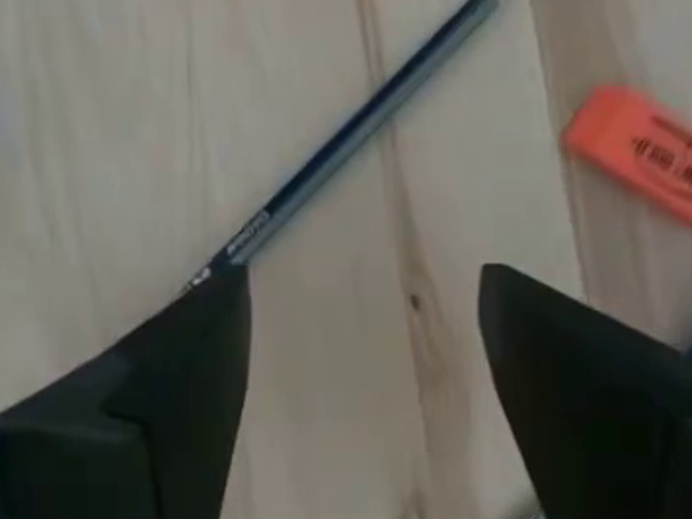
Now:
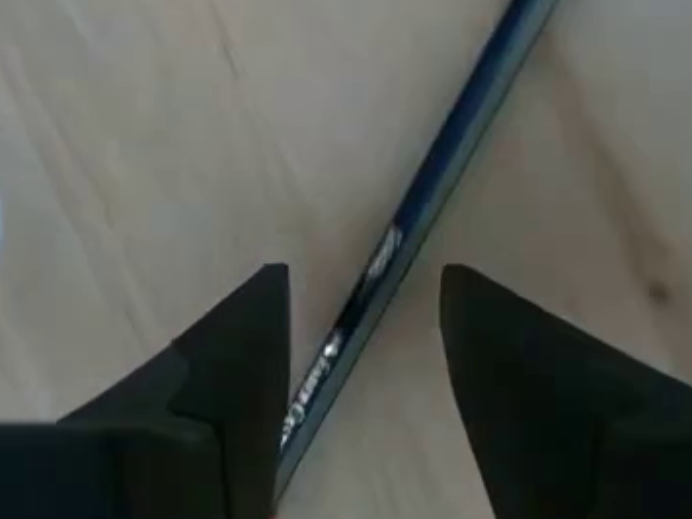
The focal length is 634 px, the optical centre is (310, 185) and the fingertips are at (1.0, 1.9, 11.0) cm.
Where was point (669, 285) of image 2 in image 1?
[422, 299]
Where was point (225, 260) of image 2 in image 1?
[143, 206]
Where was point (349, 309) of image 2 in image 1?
[220, 255]
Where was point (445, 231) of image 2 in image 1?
[298, 222]
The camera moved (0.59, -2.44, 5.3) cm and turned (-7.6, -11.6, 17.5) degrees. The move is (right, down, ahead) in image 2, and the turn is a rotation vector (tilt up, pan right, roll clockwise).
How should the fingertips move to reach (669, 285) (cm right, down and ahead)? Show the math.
In image 1: (422, 299)
Lens distortion: small
Corrected for the turn = (422, 299) rotated by (7.6, 11.6, -17.5) degrees = (576, 158)
Parallax in y = 158 − 285 = -127 px
Pixels from centre = 158 − 185 = -27 px
Depth = (focal length × move down − pixels from centre × move ahead) ÷ parallax = (634 × (-2.44) − (-27) × 5.3) ÷ (-127) = (-1546.96 − (-143.1)) ÷ (-127) = -1403.86 ÷ (-127) = 11.1 cm
Right of the camera = (x − centre x) × depth ÷ focal length = (669 − 310) × 11.1 ÷ 634 = 6.3 cm
Down from the camera = (y − centre y) × depth ÷ focal length = (285 − 185) × 11.1 ÷ 634 = 1.8 cm
From the fingertips = (right, down, depth) − fingertips = (6.3, 1.8, 11.1) − (1.0, 1.9, 11.0) = (5.3, -0.1, 0.1) cm
Would closing now pinch that exact spot? no
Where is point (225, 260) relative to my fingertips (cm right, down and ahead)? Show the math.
In image 1: (143, 206)
Lens distortion: small
Corrected for the turn = (143, 206) rotated by (7.6, 11.6, -17.5) degrees = (274, 152)
Parallax in y = 152 − 260 = -108 px
Pixels from centre = 152 − 185 = -33 px
Depth = (focal length × move down − pixels from centre × move ahead) ÷ parallax = (634 × (-2.44) − (-33) × 5.3) ÷ (-108) = (-1546.96 − (-174.9)) ÷ (-108) = -1372.06 ÷ (-108) = 12.7 cm
Right of the camera = (x − centre x) × depth ÷ focal length = (225 − 310) × 12.7 ÷ 634 = -1.7 cm
Down from the camera = (y − centre y) × depth ÷ focal length = (260 − 185) × 12.7 ÷ 634 = 1.5 cm
From the fingertips = (right, down, depth) − fingertips = (-1.7, 1.5, 12.7) − (1.0, 1.9, 11.0) = (-2.7, -0.4, 1.7) cm
Would closing now pinch that exact spot? no
